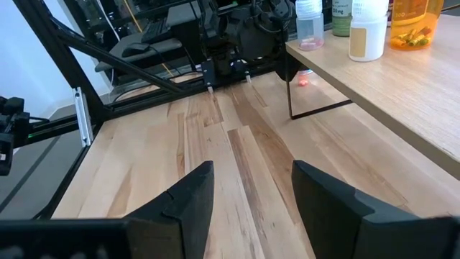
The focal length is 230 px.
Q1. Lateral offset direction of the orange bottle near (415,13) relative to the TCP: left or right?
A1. right

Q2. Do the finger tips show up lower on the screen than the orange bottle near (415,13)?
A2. yes

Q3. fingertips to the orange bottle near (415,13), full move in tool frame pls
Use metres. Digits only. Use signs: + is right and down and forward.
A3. (0.17, -0.09, 0.17)

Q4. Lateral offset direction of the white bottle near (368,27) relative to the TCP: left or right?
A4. right

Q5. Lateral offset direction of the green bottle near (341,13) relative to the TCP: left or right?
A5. right

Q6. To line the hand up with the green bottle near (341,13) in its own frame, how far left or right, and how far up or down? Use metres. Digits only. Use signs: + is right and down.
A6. (0.13, -0.09)

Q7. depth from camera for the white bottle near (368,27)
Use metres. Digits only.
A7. 0.23

